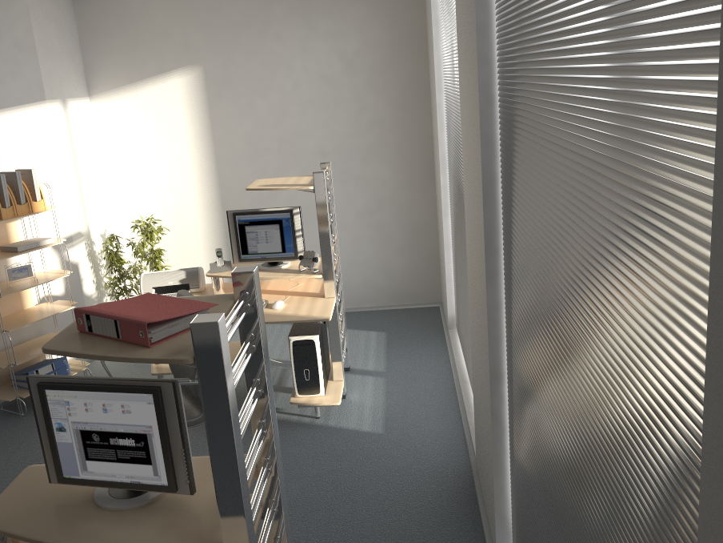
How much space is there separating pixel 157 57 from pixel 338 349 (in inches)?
125

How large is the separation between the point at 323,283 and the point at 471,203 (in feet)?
6.65

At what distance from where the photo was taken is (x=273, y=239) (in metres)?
4.84

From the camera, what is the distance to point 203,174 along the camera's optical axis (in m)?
6.39

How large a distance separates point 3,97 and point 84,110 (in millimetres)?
994

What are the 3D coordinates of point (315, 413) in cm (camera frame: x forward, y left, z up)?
(461, 30, -92)

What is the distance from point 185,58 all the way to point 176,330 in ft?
15.5

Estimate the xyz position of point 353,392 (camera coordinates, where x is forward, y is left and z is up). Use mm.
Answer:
(4951, 59, -844)

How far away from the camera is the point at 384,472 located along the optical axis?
12.9 ft

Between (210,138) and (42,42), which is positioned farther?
(210,138)

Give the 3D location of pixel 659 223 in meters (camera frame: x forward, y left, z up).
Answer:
(1.05, -0.44, 0.07)

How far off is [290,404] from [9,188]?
8.08ft

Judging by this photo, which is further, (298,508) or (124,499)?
(298,508)

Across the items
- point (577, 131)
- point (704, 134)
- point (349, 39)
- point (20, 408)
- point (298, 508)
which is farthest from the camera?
point (349, 39)

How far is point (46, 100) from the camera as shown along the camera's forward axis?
18.0ft

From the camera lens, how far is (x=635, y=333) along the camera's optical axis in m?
1.21

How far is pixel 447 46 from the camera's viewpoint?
496cm

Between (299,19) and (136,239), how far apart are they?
249cm

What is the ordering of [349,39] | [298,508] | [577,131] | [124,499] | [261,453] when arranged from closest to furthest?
[577,131] < [124,499] < [261,453] < [298,508] < [349,39]

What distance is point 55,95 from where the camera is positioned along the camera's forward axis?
18.5 ft

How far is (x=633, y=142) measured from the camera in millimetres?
1153

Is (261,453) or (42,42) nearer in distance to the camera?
(261,453)

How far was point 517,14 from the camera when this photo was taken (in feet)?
6.85
